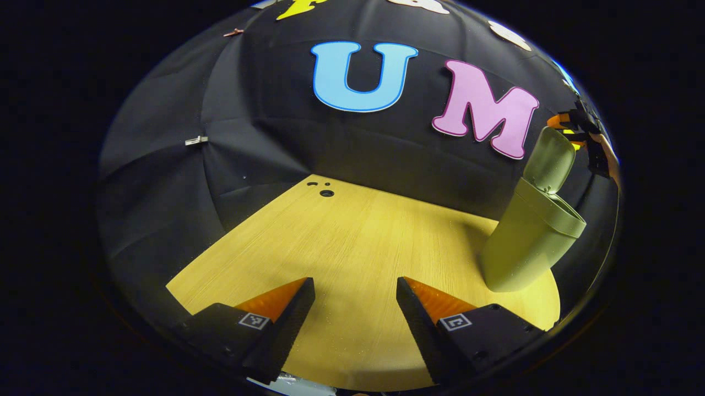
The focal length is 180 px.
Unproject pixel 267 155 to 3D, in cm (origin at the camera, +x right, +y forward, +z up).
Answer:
(-35.7, 65.9, 23.1)

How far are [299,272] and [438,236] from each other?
0.424 m

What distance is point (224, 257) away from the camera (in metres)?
0.315

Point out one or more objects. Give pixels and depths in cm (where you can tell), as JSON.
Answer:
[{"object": "wooden table", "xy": [353, 248], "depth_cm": 42.7}, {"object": "olive-green desktop bin", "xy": [522, 241]}]

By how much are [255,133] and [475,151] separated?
83.0 cm

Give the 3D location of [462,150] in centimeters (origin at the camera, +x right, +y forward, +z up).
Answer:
(35.6, 46.5, 19.7)

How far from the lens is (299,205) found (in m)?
0.569

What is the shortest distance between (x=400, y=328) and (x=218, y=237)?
0.854m

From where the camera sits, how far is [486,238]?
500 mm

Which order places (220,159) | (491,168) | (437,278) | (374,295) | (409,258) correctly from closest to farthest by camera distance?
(374,295), (437,278), (409,258), (491,168), (220,159)

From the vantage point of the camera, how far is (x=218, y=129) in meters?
0.492

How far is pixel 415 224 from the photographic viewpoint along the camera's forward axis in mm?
551

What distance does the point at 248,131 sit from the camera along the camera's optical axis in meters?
0.587

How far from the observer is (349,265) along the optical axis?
0.374 m

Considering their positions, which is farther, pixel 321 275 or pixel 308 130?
pixel 308 130

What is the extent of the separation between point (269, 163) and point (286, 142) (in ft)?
0.422

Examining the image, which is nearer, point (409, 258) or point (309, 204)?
point (409, 258)

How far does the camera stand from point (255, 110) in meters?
0.545
